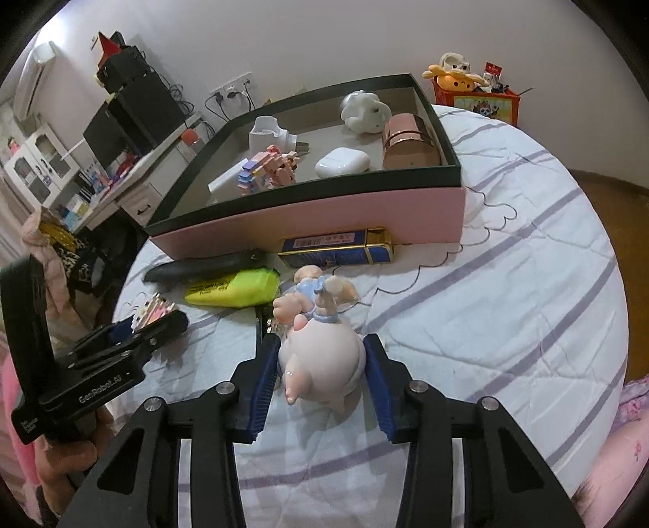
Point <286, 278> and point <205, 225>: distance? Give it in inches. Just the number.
3.2
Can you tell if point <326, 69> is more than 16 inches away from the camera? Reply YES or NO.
YES
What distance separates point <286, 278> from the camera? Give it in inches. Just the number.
7.2
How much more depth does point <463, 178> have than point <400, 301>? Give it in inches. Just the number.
1.3
